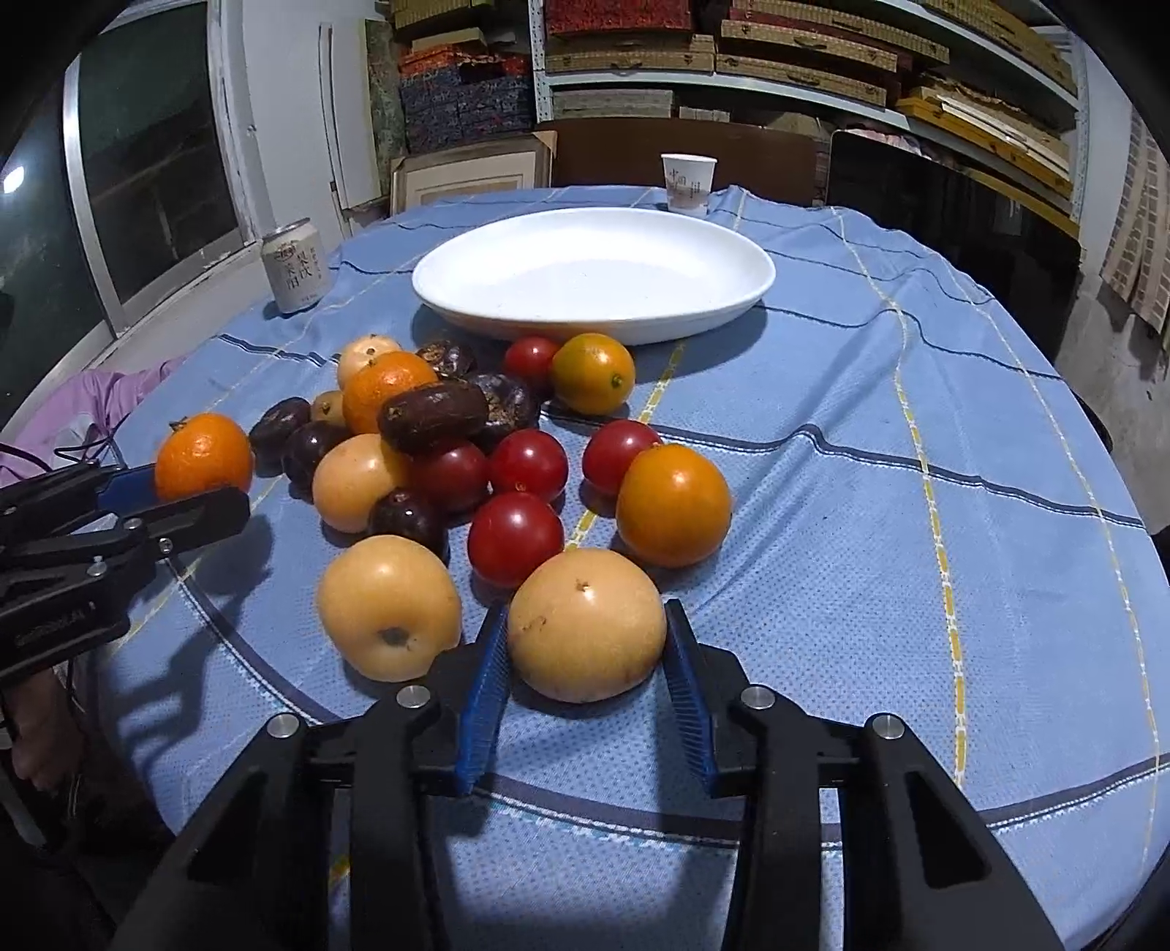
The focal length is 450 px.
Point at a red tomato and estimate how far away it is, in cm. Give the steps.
Location: (518, 529)
Edge pixels: (473, 567), (549, 506)
Size in the image = √((549 − 473)² + (567 − 506)²) = 97 px
True size ≈ 3.0 cm
Depth = focal length × true size ÷ size in the image = 450 × 3.0 ÷ 97 = 13.9 cm
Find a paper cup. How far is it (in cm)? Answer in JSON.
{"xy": [688, 173], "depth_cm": 45.1}
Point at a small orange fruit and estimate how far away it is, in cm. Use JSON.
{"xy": [400, 371], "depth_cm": 17.7}
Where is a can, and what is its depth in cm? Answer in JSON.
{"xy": [298, 275], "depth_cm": 32.8}
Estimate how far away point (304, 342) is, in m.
0.296
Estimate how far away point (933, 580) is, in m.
0.137
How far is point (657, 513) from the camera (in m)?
0.131
